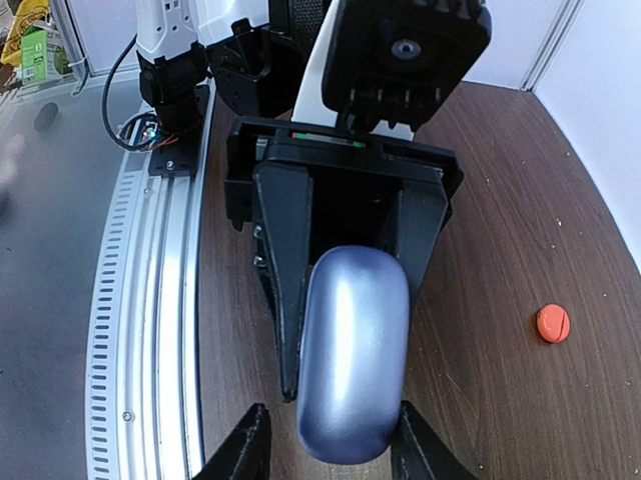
distance camera the surface at x=572, y=213
(Unit: millimeters) Reply in plain English.
Answer:
That's 469 millimetres.
need distance the surface at x=351, y=394 to the surface at x=329, y=60
(Unit: millimeters) Reply in plain English.
Answer:
It comes to 87 millimetres.
What is the depth value of the surface at x=351, y=394, in millimeters? Reply in plain English.
Answer:
80 millimetres or so.
how far is the surface at x=424, y=370 from the surface at x=171, y=274 in real life
(Unit: millimeters) Reply in plain English.
Answer:
Around 292 millimetres, point to point.
